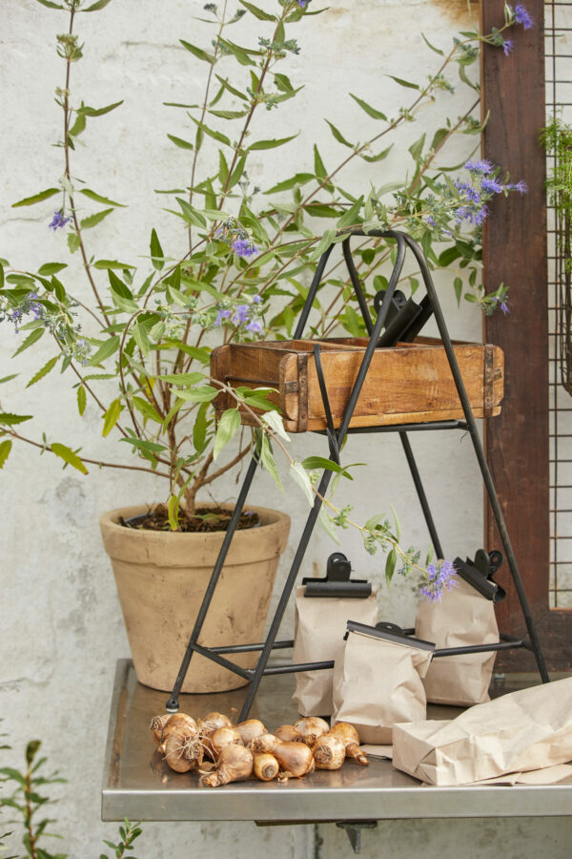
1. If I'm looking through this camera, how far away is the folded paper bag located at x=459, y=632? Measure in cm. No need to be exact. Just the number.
130
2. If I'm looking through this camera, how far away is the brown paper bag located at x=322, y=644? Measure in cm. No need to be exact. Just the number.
126
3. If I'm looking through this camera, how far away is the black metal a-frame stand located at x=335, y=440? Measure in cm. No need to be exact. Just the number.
119
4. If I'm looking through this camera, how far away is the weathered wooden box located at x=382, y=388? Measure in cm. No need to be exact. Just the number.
121
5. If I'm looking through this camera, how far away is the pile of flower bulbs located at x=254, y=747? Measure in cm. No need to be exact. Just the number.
117
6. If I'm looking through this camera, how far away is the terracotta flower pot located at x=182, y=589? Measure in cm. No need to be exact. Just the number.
134
